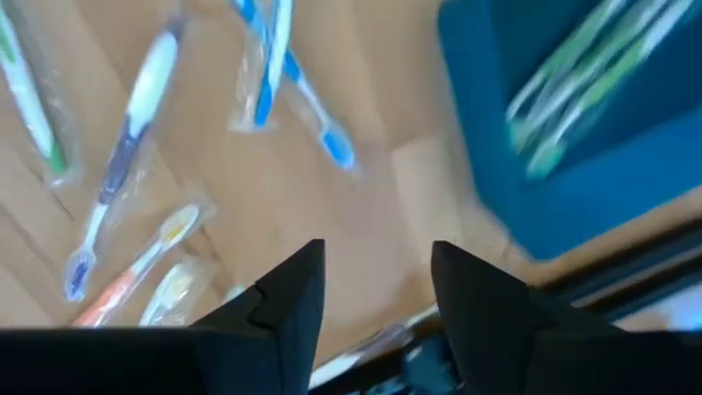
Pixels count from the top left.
Q1. Give me the depth of the teal bin located at (581, 121).
1) 11 in 2) 19 in
A1. 1

Q2. How far does the point at (340, 370) lie from the point of view of this shot?
1) 24 in 2) 46 in 3) 12 in
A2. 3

Q3. Could you estimate how far the point at (156, 298) is from the camera?
1) 10 in 2) 2 in 3) 1 in 4) 5 in
A3. 1

Q4. Tell me the distance from the viewpoint to the point at (87, 297).
1) 34 in 2) 9 in 3) 18 in
A4. 2

Q5. Is the point at (396, 289) more in the foreground than the point at (295, 267)?
1) Yes 2) No
A5. 2

Q6. Which is closer to where the photo was taken from, the point at (325, 235) or the point at (623, 311)?
1) the point at (325, 235) 2) the point at (623, 311)
A6. 1

Q7. How far off is the teal bin located at (581, 121) from the point at (396, 289)?
1) 4 in 2) 8 in 3) 14 in 4) 24 in
A7. 2

